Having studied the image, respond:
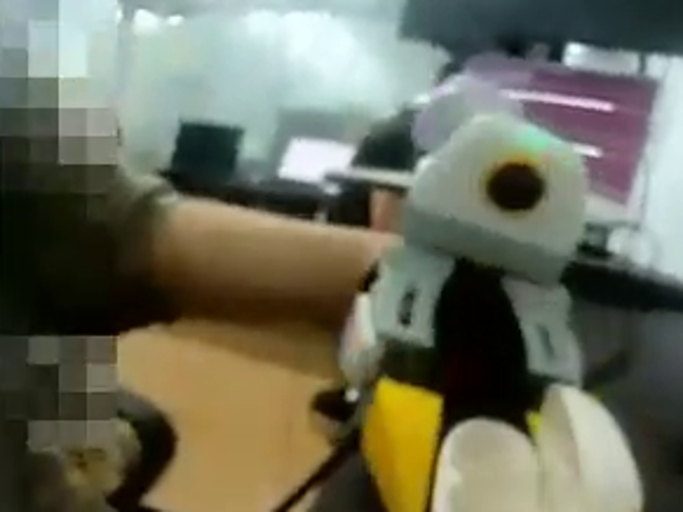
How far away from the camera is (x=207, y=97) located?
2950 millimetres

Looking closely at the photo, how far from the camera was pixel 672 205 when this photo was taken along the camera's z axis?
1.388m

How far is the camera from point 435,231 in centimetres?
21.1

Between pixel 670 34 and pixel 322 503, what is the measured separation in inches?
27.86

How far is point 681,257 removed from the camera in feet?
4.131

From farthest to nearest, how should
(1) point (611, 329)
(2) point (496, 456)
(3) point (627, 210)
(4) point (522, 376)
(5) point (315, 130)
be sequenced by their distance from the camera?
1. (5) point (315, 130)
2. (3) point (627, 210)
3. (1) point (611, 329)
4. (4) point (522, 376)
5. (2) point (496, 456)

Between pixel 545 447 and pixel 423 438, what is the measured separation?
0.036 m

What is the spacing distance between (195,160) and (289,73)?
798 mm

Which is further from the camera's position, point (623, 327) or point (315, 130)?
point (315, 130)

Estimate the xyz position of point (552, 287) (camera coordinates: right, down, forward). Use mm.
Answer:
(98, 14, 217)

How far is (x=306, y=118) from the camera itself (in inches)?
111.66

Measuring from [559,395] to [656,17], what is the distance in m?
0.676

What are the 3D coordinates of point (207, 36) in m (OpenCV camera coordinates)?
(-0.935, -1.402, 2.924)

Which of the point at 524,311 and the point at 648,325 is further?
the point at 648,325

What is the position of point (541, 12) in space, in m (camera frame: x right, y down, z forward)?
(0.290, -0.408, 0.696)

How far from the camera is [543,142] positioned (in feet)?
0.616

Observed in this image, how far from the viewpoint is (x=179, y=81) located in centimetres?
298.0

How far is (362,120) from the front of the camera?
9.119 ft

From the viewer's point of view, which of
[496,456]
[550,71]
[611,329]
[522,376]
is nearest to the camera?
[496,456]

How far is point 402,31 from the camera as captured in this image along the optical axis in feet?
3.043

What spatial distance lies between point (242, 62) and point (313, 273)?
9.596 feet

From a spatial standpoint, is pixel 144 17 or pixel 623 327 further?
pixel 144 17

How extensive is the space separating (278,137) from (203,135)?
21.06 inches
